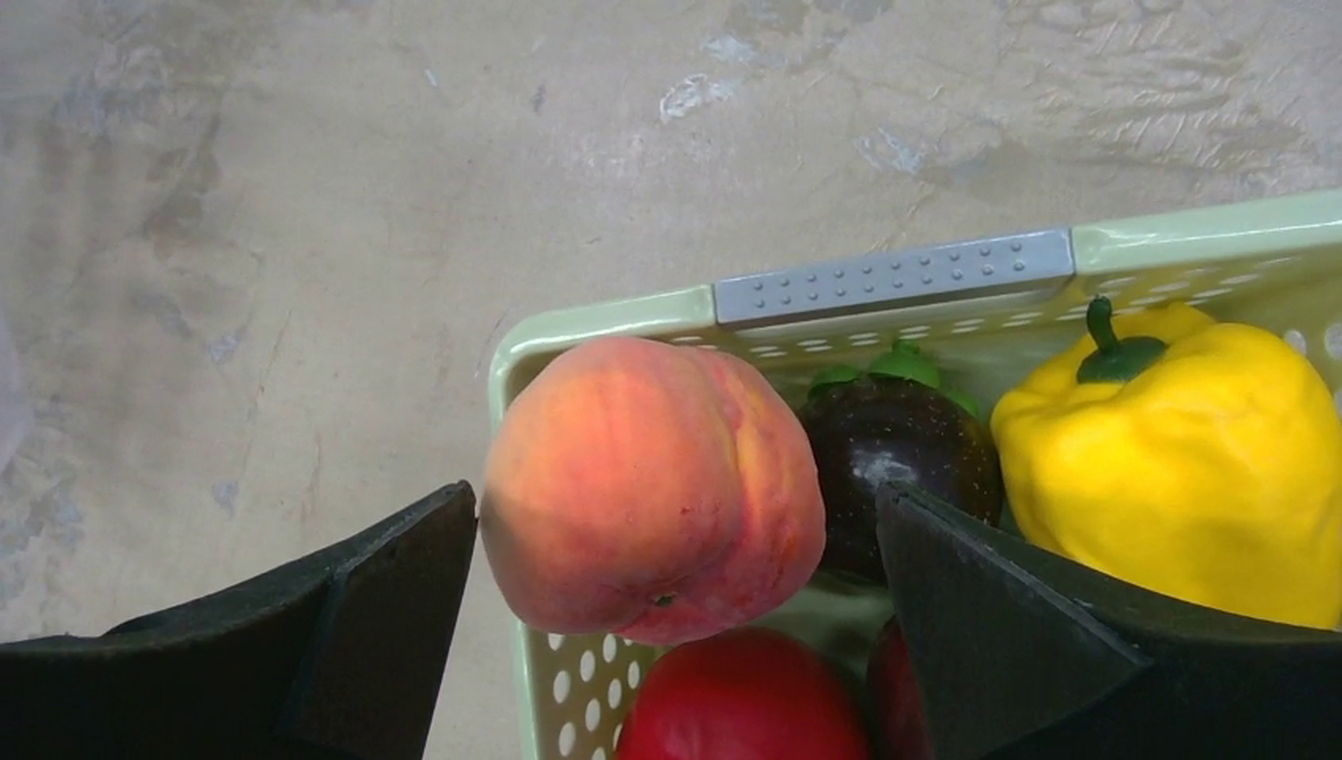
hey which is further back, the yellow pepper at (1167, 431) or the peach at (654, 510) The yellow pepper sits farther back.
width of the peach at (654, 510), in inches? The peach at (654, 510): about 3.0 inches.
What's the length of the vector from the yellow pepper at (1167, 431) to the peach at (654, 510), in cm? About 11.6 centimetres.
